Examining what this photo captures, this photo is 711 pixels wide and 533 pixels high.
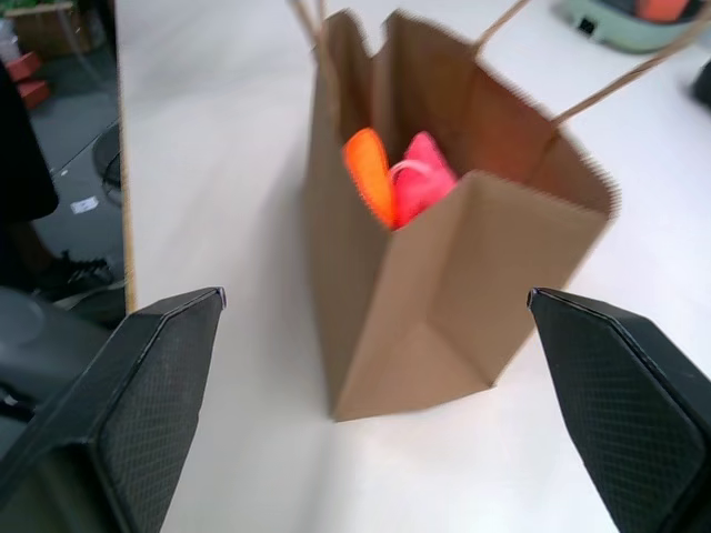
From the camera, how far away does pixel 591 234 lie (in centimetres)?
16.8

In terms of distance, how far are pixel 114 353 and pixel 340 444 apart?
202 mm

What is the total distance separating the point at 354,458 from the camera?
0.791ft

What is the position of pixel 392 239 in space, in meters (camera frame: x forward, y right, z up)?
(0.147, 0.014, 0.009)

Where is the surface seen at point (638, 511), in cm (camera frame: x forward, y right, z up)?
(6.4, 4.2, -3.6)

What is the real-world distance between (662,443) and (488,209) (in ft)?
0.41

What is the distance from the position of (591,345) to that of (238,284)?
266 millimetres

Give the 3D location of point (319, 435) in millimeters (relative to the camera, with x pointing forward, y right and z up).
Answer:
(247, -17, -96)

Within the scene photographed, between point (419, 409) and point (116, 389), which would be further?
point (419, 409)

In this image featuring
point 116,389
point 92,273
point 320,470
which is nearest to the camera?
point 116,389

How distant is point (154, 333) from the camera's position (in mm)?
67

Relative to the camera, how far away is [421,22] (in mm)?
253

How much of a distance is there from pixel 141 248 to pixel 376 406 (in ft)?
0.69

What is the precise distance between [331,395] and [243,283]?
0.11 metres

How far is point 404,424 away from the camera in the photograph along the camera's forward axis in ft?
0.83

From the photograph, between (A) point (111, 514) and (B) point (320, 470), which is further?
(B) point (320, 470)

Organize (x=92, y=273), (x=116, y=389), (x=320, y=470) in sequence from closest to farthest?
(x=116, y=389), (x=320, y=470), (x=92, y=273)

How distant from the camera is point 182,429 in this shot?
0.246ft

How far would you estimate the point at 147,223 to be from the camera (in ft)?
1.13

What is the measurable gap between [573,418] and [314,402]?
19.4 centimetres

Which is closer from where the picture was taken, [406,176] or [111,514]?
[111,514]

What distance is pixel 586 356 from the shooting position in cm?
7.9

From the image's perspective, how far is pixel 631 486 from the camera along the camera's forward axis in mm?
65
